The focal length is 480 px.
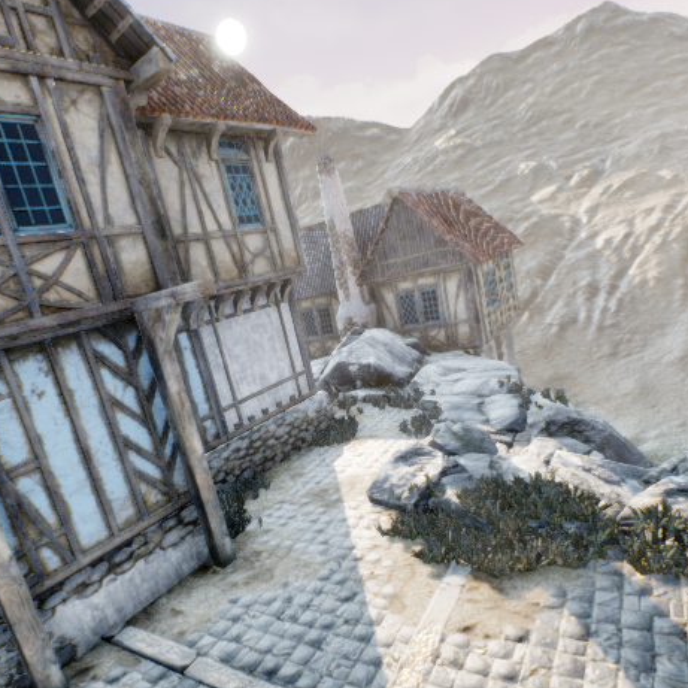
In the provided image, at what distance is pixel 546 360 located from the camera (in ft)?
125

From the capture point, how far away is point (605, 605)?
4.85 m

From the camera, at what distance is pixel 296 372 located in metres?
11.5

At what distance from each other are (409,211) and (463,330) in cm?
469

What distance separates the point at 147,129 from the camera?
8251mm

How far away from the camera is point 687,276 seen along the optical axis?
1546 inches

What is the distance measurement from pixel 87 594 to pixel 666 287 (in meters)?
43.9

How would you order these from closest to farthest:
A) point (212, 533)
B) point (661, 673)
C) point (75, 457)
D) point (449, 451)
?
point (661, 673) < point (75, 457) < point (212, 533) < point (449, 451)

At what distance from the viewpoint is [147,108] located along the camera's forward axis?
7.76 meters

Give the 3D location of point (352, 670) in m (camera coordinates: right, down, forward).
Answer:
(0.08, 3.30, 4.57)

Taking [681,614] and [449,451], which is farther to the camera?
[449,451]

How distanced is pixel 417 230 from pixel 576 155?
66.3 meters

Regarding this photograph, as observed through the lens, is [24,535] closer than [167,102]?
Yes

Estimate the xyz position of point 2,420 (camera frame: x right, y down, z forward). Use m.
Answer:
(-3.93, 0.88, 5.19)

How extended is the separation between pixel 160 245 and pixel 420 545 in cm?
563

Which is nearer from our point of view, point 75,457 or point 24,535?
point 24,535

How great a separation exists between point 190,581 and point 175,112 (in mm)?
7567

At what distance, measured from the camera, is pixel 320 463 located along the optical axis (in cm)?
1008

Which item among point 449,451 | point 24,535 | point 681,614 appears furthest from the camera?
point 449,451

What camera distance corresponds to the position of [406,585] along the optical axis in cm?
569

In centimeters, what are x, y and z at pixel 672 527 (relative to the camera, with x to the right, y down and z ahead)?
(383, 217, 568)

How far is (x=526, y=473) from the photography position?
7.30 metres

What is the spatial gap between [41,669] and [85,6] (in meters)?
8.01
